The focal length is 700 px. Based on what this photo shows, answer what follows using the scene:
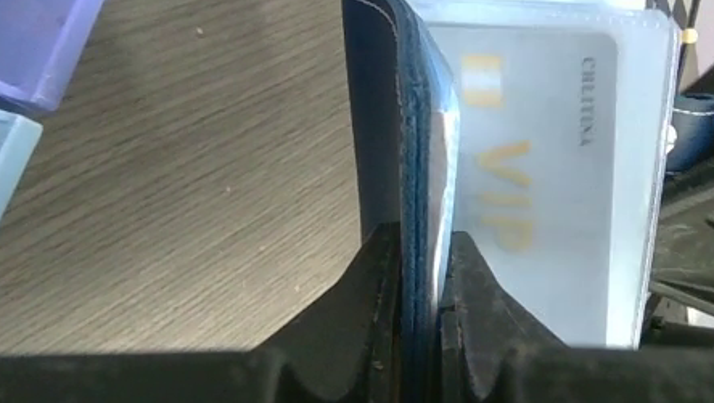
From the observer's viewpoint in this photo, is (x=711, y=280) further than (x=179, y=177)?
No

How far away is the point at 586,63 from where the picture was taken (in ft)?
0.41

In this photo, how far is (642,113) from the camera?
127mm

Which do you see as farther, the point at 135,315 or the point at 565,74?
the point at 135,315

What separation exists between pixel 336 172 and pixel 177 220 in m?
0.07

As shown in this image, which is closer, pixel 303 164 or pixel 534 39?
pixel 534 39

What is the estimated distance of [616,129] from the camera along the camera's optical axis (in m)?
0.13

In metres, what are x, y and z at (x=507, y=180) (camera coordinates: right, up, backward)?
(0.030, 0.004, -0.136)

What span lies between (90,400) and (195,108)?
203 millimetres

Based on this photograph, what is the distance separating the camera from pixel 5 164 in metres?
0.11

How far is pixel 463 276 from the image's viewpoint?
10.9 cm

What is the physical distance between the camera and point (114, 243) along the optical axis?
0.21 meters

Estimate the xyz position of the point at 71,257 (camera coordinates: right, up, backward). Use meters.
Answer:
(-0.078, -0.015, -0.202)

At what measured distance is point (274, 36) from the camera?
0.829 feet

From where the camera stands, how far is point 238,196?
9.64 inches

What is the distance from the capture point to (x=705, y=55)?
26.75 inches

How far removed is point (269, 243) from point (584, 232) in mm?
140

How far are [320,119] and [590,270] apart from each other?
15.2 centimetres

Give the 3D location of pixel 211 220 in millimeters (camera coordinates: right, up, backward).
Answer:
(-47, -6, -237)

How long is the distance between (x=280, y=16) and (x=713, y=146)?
0.508ft

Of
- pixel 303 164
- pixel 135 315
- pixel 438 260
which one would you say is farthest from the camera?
pixel 303 164

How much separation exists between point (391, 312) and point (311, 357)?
0.02m

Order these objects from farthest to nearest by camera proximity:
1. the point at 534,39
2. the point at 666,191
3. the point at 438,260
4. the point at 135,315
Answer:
the point at 135,315
the point at 666,191
the point at 534,39
the point at 438,260
